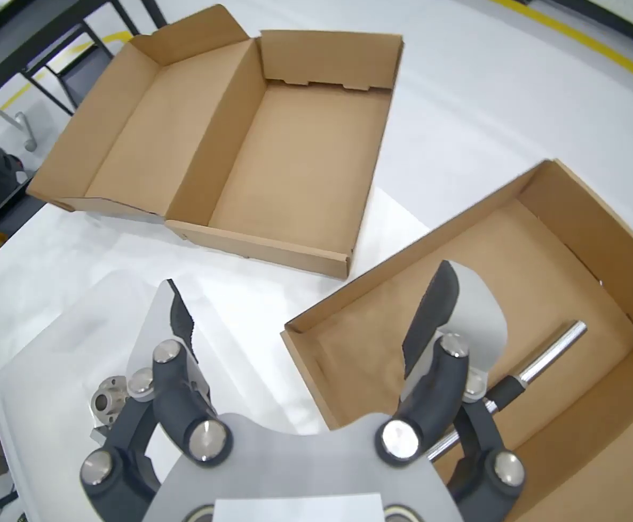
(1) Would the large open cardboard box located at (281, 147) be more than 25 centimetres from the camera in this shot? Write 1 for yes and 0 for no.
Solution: 1
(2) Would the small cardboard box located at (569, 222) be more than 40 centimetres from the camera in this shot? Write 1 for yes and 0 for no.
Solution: 0
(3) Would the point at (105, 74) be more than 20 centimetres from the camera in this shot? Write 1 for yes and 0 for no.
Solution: 1
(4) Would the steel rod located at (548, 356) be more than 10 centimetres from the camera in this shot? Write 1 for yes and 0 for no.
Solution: 1
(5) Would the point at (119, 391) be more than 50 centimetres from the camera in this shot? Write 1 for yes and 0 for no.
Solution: 0
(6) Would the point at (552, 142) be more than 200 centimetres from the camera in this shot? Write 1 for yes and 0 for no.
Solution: 0
